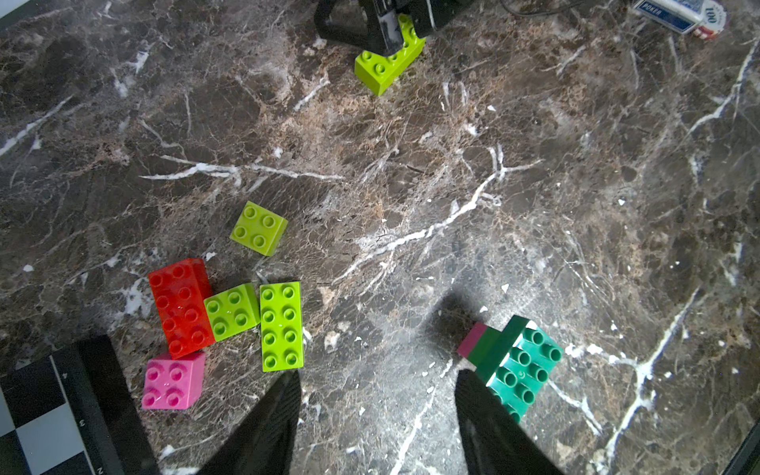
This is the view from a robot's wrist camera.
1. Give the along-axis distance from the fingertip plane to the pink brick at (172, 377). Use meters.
0.065 meters.
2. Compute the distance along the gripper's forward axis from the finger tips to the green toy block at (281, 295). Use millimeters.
109 millimeters.
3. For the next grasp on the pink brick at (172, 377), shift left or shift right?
Left.
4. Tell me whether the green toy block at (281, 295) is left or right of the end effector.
Left.
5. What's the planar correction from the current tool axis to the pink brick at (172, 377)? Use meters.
0.145 meters left, then 0.087 meters down.
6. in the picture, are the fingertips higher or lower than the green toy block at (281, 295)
Lower.
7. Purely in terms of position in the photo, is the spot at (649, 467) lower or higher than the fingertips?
Lower.
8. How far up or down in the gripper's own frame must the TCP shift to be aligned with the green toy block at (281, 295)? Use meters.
0.055 meters down.
